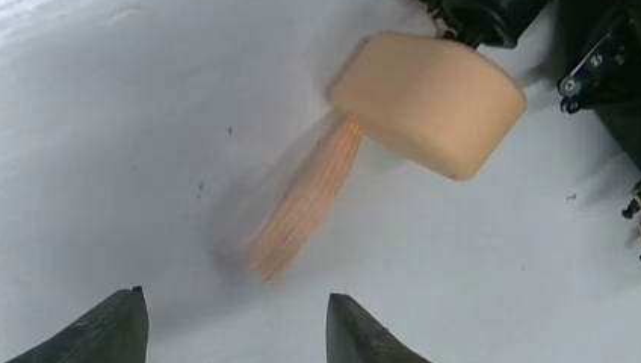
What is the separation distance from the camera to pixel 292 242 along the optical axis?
19.2 cm

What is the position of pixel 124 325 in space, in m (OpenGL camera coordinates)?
(-0.037, -0.027, -0.119)

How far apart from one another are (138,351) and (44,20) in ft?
0.28

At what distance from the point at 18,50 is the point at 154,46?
0.03 m

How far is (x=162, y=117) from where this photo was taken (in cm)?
17.4

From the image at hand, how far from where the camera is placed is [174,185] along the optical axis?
0.18 meters

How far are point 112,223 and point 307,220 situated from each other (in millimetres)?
55

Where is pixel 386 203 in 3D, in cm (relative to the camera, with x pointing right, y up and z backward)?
(1.9, -0.7, -20.3)

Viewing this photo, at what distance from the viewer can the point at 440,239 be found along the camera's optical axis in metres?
0.21

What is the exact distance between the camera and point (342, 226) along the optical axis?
0.655 ft

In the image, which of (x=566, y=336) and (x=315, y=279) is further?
(x=566, y=336)

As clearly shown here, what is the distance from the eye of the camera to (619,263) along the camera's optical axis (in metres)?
0.24

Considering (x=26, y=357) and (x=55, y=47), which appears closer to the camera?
(x=26, y=357)

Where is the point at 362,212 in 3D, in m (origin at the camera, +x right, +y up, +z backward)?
(0.012, -0.010, -0.201)

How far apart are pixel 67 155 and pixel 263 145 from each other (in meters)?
0.05

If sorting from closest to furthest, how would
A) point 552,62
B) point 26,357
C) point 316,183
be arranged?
1. point 26,357
2. point 316,183
3. point 552,62

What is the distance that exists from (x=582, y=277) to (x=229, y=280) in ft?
0.42

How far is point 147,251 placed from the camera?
0.18 metres

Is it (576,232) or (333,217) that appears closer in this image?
(333,217)

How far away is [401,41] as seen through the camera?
0.17 metres

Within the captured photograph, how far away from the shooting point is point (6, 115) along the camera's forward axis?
16.1 cm

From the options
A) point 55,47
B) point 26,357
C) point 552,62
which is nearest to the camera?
point 26,357
